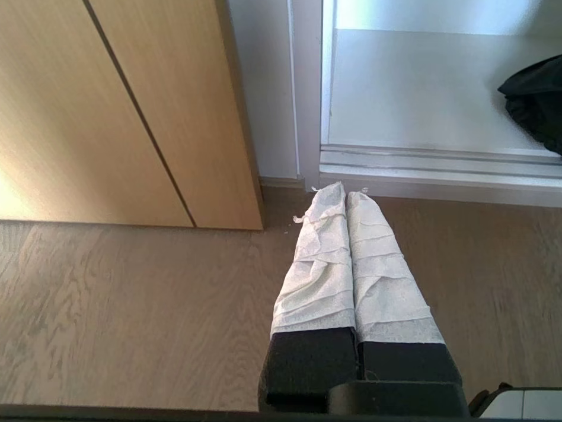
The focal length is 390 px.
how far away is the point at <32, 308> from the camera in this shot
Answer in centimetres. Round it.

Its depth is about 80 centimetres.

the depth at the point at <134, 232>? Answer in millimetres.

Depth: 883 millimetres.

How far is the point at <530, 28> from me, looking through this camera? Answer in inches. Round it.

Looks like 42 inches.

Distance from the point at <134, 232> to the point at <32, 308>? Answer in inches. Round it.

Looks like 10 inches.

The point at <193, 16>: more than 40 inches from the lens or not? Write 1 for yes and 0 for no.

0

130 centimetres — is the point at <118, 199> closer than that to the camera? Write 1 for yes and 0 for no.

1

